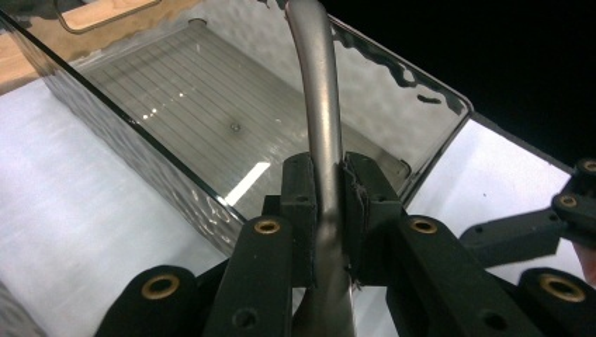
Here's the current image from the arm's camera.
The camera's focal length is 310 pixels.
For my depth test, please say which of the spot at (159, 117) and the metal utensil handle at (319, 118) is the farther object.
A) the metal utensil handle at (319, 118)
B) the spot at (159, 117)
B) the spot at (159, 117)
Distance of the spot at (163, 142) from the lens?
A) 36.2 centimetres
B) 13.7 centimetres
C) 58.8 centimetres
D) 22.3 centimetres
D) 22.3 centimetres
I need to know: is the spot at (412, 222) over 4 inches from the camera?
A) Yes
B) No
B) No
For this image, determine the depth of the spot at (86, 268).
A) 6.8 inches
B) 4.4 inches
A) 6.8 inches
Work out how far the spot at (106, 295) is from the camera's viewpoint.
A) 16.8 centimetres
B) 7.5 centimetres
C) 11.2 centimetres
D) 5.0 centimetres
A) 16.8 centimetres
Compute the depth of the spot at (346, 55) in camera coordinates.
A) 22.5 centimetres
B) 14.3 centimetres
A) 22.5 centimetres
